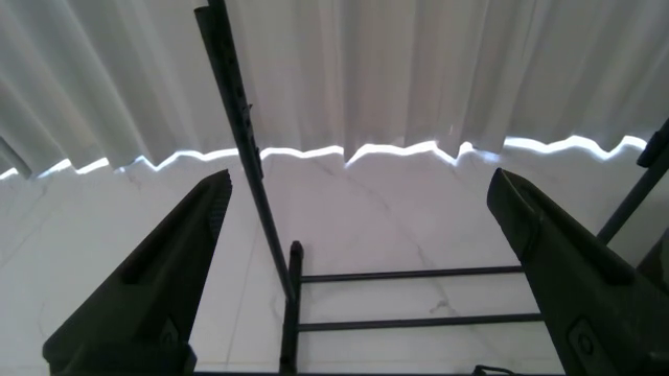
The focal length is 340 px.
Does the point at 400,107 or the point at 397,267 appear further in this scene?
the point at 400,107

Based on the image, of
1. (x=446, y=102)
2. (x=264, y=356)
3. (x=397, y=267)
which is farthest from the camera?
(x=446, y=102)

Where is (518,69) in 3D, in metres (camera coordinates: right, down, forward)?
(0.610, -0.400, 1.112)

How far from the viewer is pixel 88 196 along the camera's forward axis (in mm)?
1332

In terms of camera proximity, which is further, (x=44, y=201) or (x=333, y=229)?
(x=44, y=201)

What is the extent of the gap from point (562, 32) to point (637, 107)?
444 mm

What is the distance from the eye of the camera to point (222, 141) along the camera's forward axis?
4.590 ft

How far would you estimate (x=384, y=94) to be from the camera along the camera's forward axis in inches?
49.46

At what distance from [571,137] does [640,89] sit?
263 millimetres

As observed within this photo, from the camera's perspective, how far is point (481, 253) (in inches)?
40.24

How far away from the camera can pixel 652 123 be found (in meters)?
1.260

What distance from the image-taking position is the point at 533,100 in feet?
4.060

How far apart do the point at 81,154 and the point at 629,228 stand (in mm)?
2056

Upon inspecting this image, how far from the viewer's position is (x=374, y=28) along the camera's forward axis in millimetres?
1089

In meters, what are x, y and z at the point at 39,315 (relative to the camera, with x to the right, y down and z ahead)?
(-0.857, 0.365, 0.956)

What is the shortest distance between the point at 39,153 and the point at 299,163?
110.0 cm

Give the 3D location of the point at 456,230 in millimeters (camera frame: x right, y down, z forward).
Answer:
(394, 132, 1097)

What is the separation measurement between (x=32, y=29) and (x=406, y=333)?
1.479 metres

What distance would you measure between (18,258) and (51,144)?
0.510 m

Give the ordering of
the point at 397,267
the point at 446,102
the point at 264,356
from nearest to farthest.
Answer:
1. the point at 264,356
2. the point at 397,267
3. the point at 446,102

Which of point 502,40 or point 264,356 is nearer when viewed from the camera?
point 264,356

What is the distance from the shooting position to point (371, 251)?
3.455ft

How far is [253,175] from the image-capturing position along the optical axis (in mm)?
489
